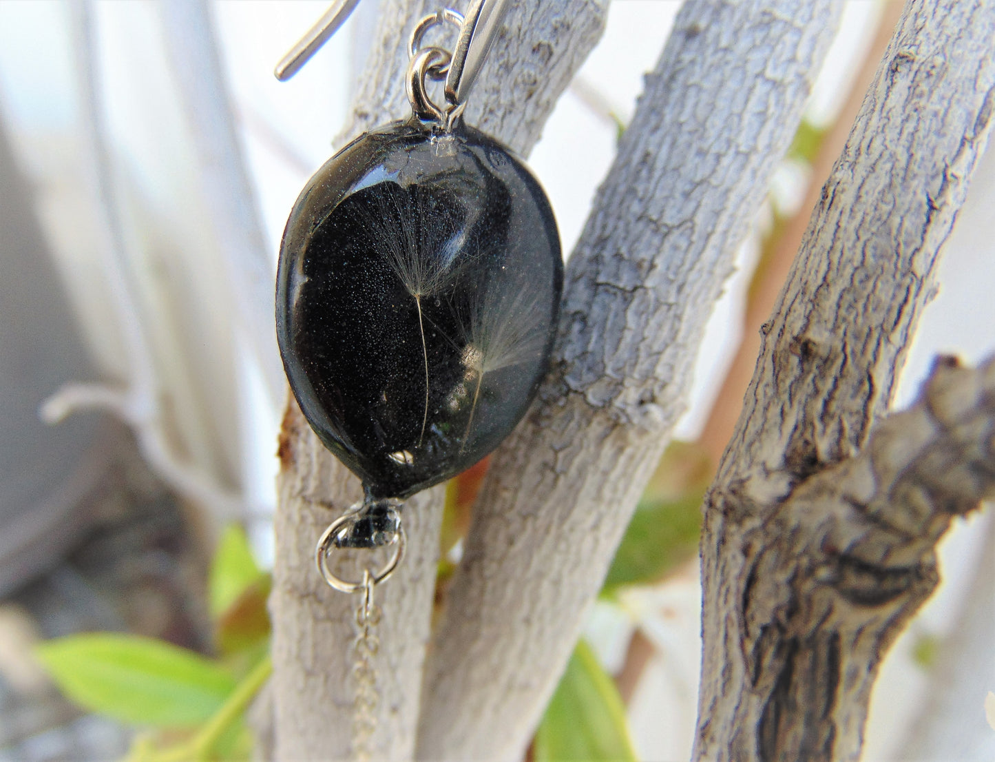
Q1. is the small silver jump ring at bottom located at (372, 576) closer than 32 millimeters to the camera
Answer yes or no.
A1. No

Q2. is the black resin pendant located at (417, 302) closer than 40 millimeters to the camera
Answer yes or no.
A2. No

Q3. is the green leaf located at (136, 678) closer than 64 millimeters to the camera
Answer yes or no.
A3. No

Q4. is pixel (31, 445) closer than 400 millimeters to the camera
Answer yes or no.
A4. Yes

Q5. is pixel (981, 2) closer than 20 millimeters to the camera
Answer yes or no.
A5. No

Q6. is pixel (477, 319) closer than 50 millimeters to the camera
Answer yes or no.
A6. No

